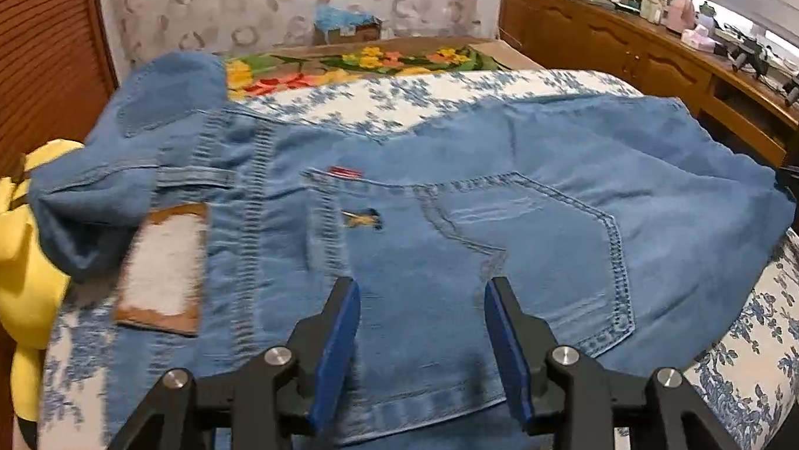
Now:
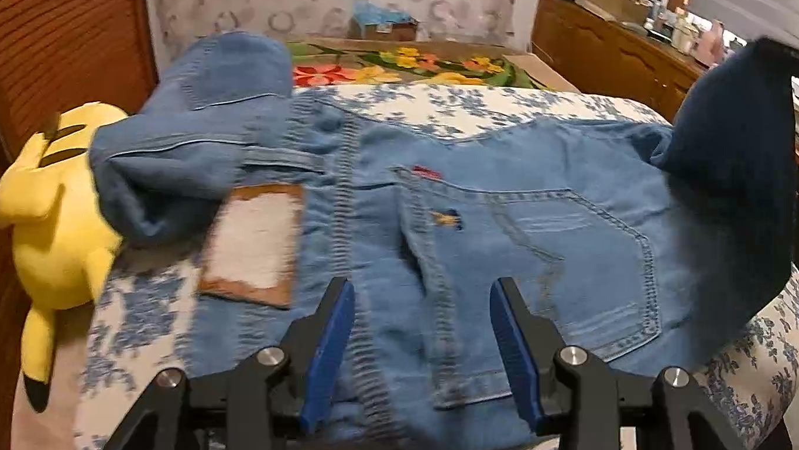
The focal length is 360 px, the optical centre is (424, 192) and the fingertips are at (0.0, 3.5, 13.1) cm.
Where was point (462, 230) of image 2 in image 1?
[380, 230]
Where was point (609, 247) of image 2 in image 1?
[565, 232]
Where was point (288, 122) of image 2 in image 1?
[198, 138]
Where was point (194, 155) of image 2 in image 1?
[117, 183]
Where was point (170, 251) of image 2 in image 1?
[106, 282]
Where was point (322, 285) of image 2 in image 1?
[229, 305]
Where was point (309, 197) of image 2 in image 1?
[214, 215]
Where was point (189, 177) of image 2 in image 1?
[112, 206]
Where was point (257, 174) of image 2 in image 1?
[169, 196]
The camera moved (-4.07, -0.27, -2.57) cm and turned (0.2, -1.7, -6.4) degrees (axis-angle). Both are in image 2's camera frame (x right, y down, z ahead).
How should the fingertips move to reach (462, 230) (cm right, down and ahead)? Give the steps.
Same point in image 1: (380, 230)
Lens distortion: small
Corrected for the turn = (380, 230) rotated by (-0.2, 1.7, 6.4) degrees = (387, 227)
Parallax in x = 387 - 462 = -75 px
Pixels from centre = 387 - 424 = -37 px
Depth = (focal length * move right - pixels from centre * move ahead) / parallax = (360 * (-4.07) - (-37) * (-2.57)) / (-75) = (-1465.2 - 95.09) / (-75) = -1560.29 / (-75) = 20.8 cm
Right of the camera = (x - centre x) * depth / focal length = (462 - 424) * 20.8 / 360 = 2.2 cm
Down from the camera = (y - centre y) * depth / focal length = (230 - 192) * 20.8 / 360 = 2.2 cm
Offset = (right, down, depth) - fingertips = (2.2, 2.2, 20.8) - (0.0, 3.5, 13.1) = (2.2, -1.3, 7.7) cm
Between the fingers? no
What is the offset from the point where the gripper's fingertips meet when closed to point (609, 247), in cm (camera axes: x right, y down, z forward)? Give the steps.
Same point in image 1: (565, 232)
Lens distortion: too large to triangulate
Depth by eye ~ 21.1 cm
Right of the camera ~ 12.0 cm
Down from the camera ~ 3.6 cm
Offset = (right, down, depth) - fingertips = (12.0, 3.6, 21.1) - (0.0, 3.5, 13.1) = (12.0, 0.1, 8.0) cm
Between the fingers? no
